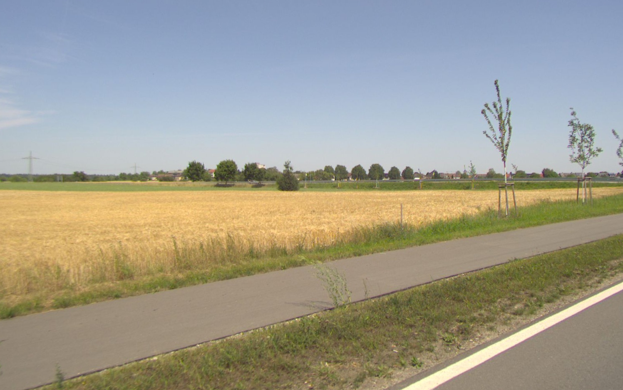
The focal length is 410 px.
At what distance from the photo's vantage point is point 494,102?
1895 cm

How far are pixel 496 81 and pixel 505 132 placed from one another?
7.82 ft

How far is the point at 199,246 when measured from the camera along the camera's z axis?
1031 cm

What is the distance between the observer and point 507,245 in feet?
38.9

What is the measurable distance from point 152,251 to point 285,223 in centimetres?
601

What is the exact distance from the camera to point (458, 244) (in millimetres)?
12235

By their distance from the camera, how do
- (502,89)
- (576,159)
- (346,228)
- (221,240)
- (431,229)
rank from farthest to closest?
(576,159) → (502,89) → (431,229) → (346,228) → (221,240)

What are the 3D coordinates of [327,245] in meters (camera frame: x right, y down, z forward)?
(0.49, 1.44, 12.33)

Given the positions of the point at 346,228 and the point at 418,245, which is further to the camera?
the point at 346,228

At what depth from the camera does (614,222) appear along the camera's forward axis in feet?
54.1

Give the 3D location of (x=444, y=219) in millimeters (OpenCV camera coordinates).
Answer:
(5396, 971, 16752)

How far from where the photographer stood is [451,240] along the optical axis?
13.2 meters

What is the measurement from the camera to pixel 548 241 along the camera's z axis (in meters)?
12.3

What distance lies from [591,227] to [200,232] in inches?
548

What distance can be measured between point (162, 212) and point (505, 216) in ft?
60.0

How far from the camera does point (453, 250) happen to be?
1119 centimetres

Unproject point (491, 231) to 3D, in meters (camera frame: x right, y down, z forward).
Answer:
(6.46, 1.27, 14.74)

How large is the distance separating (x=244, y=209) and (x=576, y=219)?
1793 centimetres

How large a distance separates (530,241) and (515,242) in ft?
1.63

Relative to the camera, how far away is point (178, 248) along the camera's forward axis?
10.2 meters

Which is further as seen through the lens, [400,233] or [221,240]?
[400,233]

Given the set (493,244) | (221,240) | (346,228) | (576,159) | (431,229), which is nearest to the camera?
(221,240)

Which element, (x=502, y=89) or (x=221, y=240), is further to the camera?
(x=502, y=89)
